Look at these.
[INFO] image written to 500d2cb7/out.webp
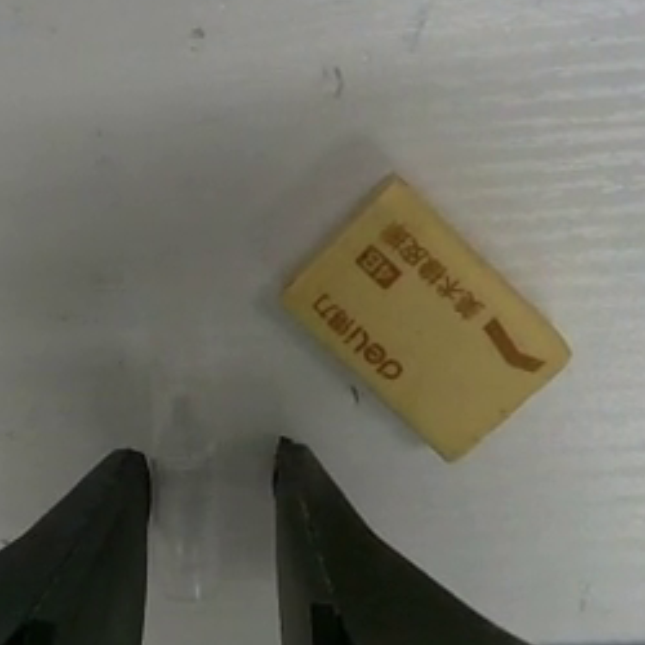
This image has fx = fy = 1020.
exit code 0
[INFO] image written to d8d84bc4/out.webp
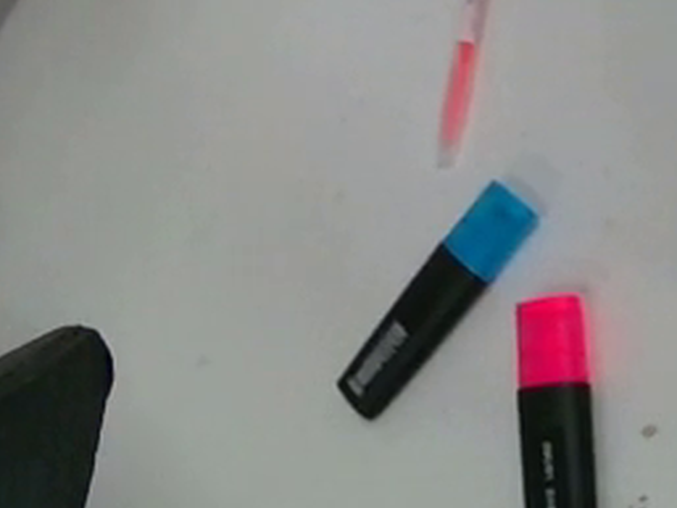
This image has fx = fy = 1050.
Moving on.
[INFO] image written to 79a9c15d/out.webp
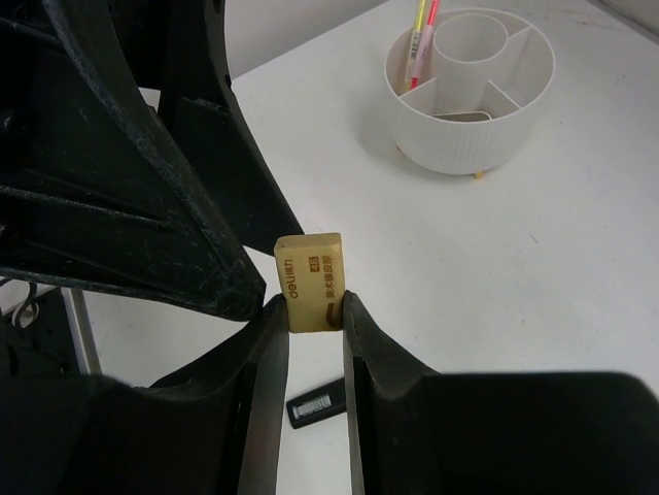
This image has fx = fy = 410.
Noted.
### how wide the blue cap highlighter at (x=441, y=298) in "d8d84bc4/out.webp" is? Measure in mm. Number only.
25

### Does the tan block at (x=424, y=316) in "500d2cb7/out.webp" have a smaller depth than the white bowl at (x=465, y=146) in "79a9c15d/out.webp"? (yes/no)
Yes.

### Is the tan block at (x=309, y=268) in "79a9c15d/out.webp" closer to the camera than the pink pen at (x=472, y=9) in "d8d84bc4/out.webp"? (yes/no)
Yes.

